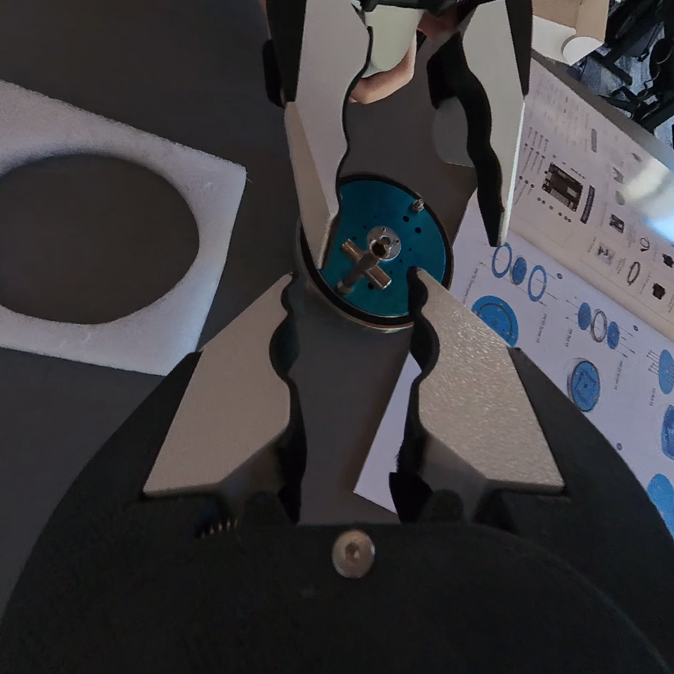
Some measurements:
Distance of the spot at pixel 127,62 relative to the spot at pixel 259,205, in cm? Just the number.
10.9
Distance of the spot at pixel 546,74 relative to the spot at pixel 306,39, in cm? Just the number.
32.5
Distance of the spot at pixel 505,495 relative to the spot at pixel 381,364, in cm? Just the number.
14.5
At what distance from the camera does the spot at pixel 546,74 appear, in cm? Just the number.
31.2
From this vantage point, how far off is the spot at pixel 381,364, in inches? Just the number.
8.1
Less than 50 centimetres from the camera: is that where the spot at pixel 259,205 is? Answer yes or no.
Yes
